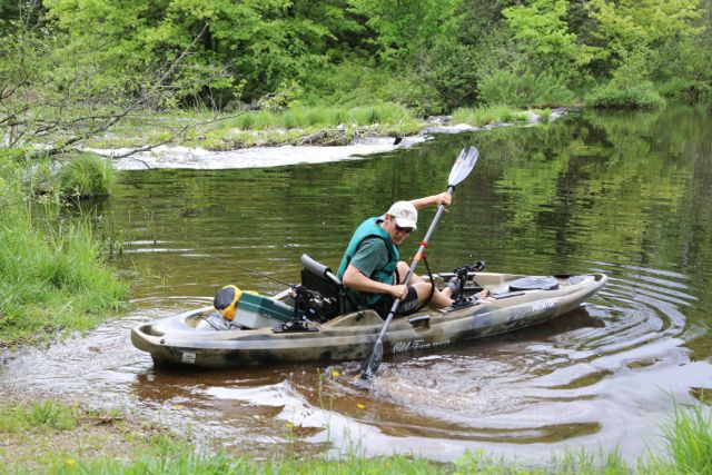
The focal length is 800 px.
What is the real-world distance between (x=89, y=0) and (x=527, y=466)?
2788 centimetres

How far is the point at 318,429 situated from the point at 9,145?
14.9ft

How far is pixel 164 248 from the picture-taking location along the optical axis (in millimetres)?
10039

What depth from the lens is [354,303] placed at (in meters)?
6.80

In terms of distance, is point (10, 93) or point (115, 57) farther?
point (115, 57)

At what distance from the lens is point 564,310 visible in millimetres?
7797

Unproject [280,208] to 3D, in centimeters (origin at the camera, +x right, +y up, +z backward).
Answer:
(-122, 47, -1291)

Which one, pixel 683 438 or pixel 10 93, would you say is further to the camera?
pixel 10 93

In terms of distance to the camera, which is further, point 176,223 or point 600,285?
point 176,223

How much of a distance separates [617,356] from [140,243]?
246 inches

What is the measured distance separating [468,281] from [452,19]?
29944mm

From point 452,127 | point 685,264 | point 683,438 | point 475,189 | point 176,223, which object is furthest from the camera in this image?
point 452,127

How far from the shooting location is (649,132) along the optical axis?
26.3 metres

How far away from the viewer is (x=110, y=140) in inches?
744

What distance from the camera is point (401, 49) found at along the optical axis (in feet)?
117

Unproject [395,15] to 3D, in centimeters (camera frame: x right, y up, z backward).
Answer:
(183, 1028, -3675)

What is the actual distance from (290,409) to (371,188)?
9946mm

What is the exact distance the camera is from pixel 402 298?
6.79 meters

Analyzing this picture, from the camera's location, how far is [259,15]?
99.6ft

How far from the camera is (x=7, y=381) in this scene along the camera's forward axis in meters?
5.68

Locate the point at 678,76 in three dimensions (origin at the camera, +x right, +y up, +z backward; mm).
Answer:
(16807, 8418, -41500)

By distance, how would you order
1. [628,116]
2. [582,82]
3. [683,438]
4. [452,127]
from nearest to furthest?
[683,438]
[452,127]
[628,116]
[582,82]

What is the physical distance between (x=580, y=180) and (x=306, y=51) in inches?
758
